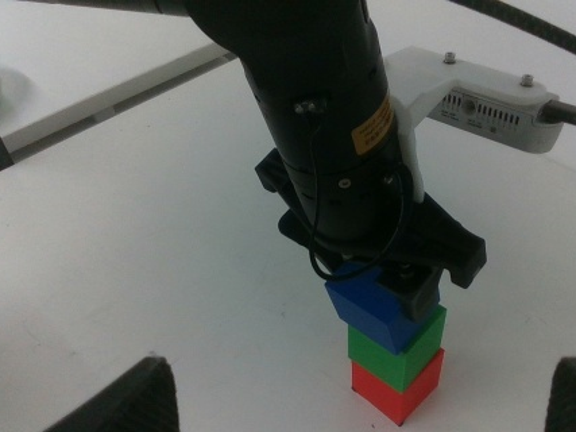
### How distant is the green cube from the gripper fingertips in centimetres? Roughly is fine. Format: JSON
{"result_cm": 30}

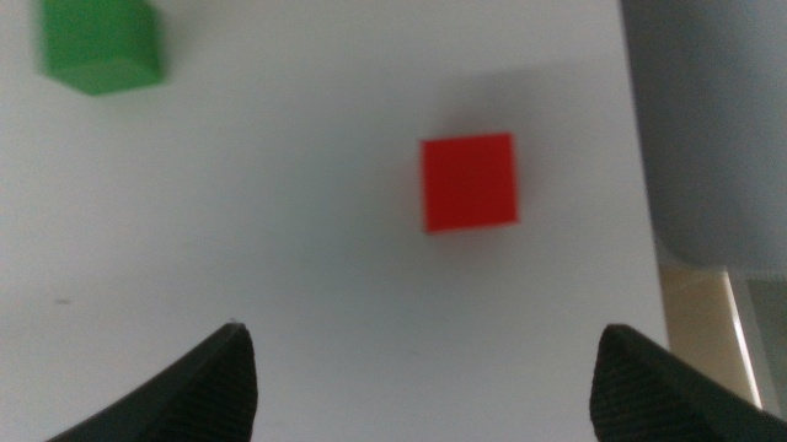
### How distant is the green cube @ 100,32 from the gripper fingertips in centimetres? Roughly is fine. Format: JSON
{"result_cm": 28}

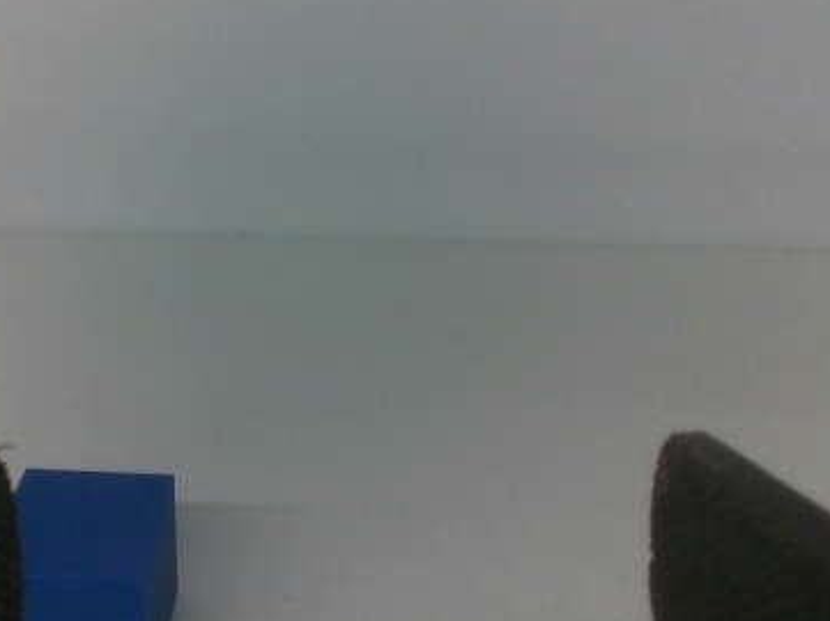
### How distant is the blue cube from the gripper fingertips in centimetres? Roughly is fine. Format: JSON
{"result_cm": 21}

